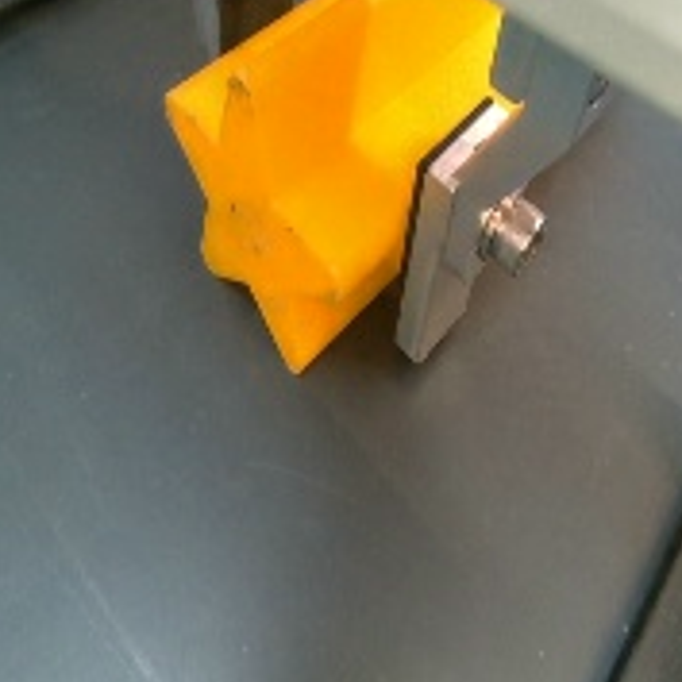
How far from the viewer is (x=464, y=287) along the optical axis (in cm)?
13.5

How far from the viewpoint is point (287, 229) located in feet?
0.41

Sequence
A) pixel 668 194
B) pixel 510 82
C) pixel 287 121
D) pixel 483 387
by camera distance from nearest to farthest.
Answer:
pixel 510 82 < pixel 287 121 < pixel 483 387 < pixel 668 194

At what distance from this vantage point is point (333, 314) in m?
0.14

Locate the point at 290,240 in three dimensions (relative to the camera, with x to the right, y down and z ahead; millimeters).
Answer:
(-10, -16, 125)

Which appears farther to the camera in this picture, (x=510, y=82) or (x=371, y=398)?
(x=371, y=398)

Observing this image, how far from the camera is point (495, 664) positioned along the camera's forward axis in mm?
114

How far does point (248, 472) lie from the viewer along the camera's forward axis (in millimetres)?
126

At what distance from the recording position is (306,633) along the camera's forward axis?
0.371 feet

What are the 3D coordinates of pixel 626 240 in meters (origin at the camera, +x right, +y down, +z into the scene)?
(0.076, -0.020, 0.167)

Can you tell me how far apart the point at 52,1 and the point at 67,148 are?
5.6 centimetres

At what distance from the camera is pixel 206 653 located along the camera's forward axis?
0.359 feet

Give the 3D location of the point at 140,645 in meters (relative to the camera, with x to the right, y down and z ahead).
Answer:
(-0.037, 0.042, 0.109)

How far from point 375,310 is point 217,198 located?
0.04 meters

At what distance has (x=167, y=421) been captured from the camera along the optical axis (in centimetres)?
13.0

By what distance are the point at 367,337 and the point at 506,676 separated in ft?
0.20

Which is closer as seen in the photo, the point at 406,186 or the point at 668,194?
the point at 406,186

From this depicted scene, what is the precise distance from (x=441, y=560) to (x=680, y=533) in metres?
0.05

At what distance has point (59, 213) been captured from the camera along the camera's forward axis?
0.15 metres

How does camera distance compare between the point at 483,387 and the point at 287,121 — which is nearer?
the point at 287,121

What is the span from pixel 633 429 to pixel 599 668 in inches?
1.70

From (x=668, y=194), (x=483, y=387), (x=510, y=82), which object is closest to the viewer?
(x=510, y=82)

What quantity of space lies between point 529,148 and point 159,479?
0.09 m
